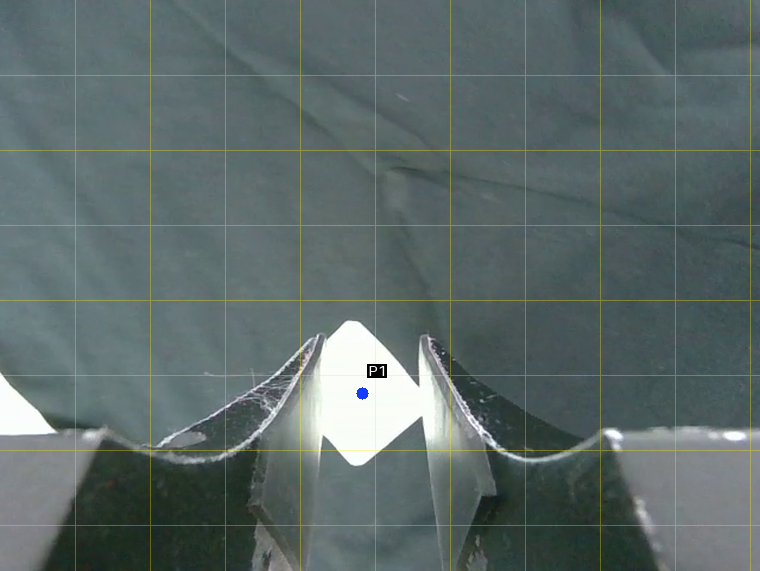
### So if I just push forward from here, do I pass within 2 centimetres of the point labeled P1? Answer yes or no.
No.

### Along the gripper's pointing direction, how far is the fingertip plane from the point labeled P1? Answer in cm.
1.7 centimetres.

